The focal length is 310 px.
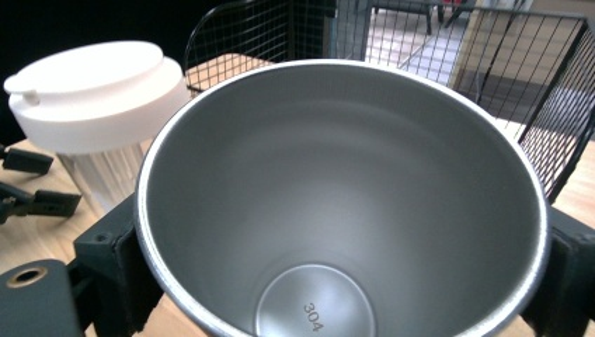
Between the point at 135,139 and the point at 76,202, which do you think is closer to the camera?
the point at 135,139

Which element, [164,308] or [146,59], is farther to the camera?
[164,308]

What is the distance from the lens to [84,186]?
174mm

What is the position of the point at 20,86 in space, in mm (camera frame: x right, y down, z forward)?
(-128, -38, 140)

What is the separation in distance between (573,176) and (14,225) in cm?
61.4

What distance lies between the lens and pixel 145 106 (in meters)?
0.150

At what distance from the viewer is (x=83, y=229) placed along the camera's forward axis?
300 millimetres

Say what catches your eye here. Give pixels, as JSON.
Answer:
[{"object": "cup", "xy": [337, 174]}]

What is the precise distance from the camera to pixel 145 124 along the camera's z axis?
0.505 feet

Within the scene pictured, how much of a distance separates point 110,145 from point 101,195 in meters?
0.046

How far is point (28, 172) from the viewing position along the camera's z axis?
35.1cm

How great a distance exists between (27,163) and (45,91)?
0.930 feet

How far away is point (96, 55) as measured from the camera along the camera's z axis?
17.0 cm

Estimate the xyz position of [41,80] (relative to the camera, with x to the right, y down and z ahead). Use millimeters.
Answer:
(-122, -42, 145)

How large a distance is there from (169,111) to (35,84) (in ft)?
0.191

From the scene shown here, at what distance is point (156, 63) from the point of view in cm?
16.3

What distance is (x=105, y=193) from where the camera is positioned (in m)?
0.177

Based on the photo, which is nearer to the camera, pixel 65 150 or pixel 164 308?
pixel 65 150
